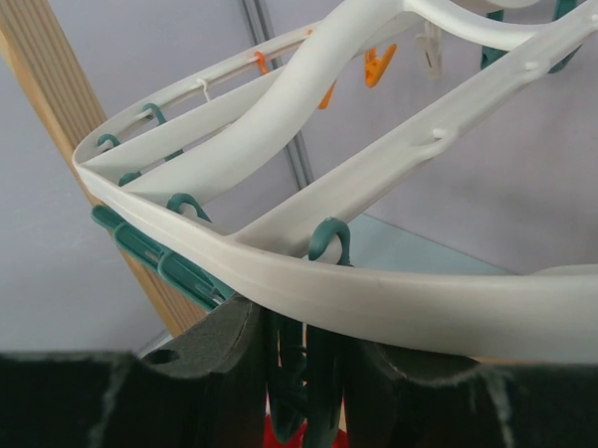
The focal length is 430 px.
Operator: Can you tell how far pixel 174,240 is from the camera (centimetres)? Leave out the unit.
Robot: 12.9
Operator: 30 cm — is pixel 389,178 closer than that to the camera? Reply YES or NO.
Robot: YES
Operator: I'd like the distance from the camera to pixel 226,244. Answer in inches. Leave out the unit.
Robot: 4.2
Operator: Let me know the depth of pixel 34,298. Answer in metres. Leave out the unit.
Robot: 0.630
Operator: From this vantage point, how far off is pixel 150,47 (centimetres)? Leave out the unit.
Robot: 62.3
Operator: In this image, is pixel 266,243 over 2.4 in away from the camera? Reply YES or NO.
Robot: YES
